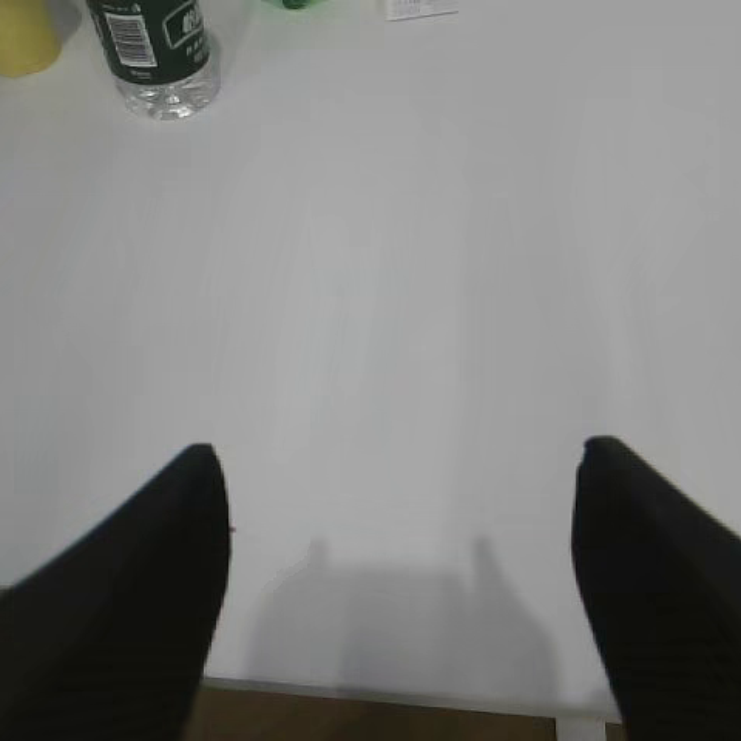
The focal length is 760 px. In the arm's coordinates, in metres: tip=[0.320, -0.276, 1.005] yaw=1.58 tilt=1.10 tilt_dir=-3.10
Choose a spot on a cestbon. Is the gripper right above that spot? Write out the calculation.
Cestbon: pixel (159, 53)
Where the gripper would land: (436, 730)
Error right in the picture ≈ -0.121 m
Error up in the picture ≈ 0.294 m
Picture right, in the arm's axes = (cos(yaw), sin(yaw)) = (cos(1.58), sin(1.58)) = (-0.009, 1.000)
Picture up, in the arm's axes = (-sin(yaw), cos(yaw)) = (-1.000, -0.009)
Move = error right · picture right + error up · picture up = -0.121 · (-0.009, 1.000) + 0.294 · (-1.000, -0.009) = (-0.293, -0.124) m
Target = tip + move = (0.320, -0.276) + (-0.293, -0.124) = (0.027, -0.400) m
Length of the move = √((-0.293)² + (-0.124)²) = 0.318 m
Lined up (within 0.02 m)? 0.318 ≥ 0.02, so no
